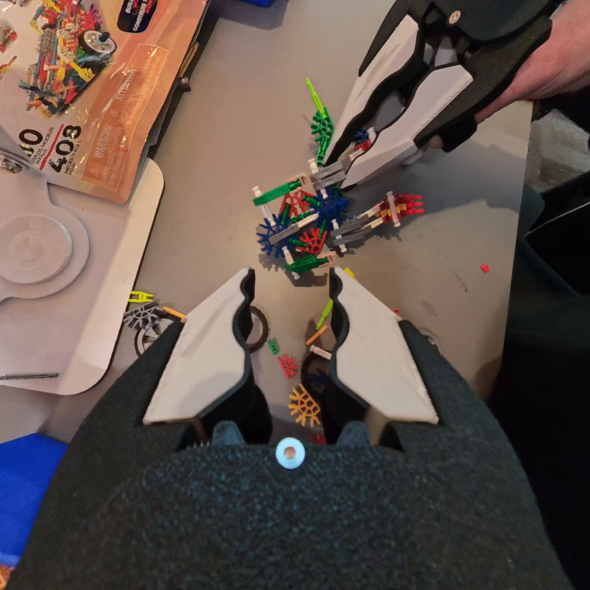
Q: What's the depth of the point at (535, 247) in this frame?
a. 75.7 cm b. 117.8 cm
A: a
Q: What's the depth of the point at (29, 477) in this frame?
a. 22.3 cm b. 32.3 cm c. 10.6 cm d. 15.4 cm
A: d
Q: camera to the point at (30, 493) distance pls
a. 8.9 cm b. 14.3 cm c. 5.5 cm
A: b
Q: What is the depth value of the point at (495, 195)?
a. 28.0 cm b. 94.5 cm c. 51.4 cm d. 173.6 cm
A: a
